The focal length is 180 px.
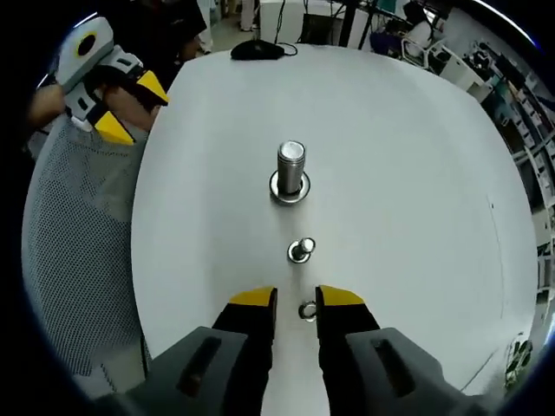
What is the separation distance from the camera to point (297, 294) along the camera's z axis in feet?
0.49

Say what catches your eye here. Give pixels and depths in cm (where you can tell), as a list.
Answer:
- mesh chair [78, 251]
- washer [307, 310]: 14.3 cm
- large bolt [290, 173]: 13.2 cm
- small threaded stud [301, 250]

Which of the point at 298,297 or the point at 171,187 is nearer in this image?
the point at 298,297

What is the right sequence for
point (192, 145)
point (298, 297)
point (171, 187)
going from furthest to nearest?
point (192, 145), point (171, 187), point (298, 297)

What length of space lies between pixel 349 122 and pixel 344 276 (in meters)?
0.20

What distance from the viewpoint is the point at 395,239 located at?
0.17m

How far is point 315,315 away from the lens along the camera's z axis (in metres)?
0.14

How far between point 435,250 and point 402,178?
0.10m

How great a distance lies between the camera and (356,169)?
0.642ft

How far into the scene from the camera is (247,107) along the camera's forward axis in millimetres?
223

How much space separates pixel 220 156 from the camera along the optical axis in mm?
193

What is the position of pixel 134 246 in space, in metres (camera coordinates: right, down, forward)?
(-0.175, 0.045, 0.151)

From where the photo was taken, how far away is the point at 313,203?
179mm

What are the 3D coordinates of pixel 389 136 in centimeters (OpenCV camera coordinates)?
(14.7, -10.2, 22.0)

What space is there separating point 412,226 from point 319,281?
4.93 inches

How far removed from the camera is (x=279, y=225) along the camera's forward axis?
6.67 inches

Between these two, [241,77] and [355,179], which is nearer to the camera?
[355,179]

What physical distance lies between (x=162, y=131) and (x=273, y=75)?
0.671 ft
